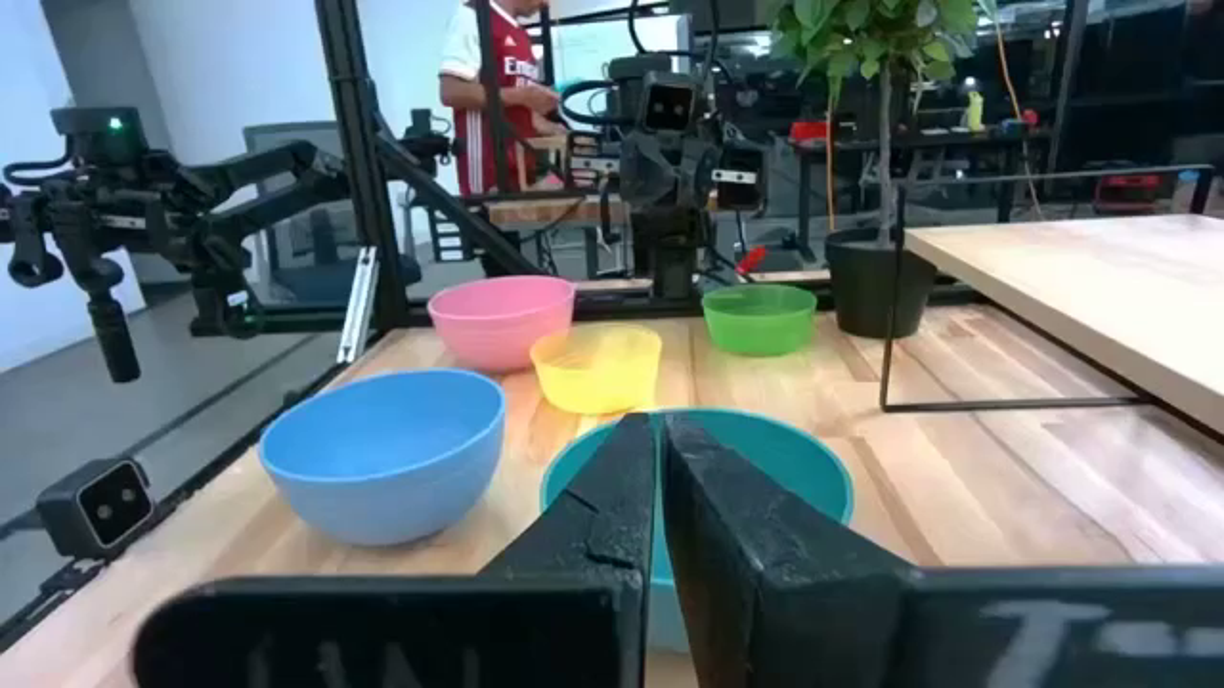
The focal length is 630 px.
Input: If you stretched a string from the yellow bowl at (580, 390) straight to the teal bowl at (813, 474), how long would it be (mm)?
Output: about 251 mm
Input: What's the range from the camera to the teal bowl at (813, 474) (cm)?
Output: about 31.4 cm
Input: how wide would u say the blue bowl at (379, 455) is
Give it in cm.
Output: about 12.6 cm
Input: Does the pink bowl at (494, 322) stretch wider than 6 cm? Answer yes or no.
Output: yes
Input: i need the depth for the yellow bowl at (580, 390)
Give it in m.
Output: about 0.529 m
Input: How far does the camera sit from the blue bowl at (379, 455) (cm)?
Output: about 44.9 cm
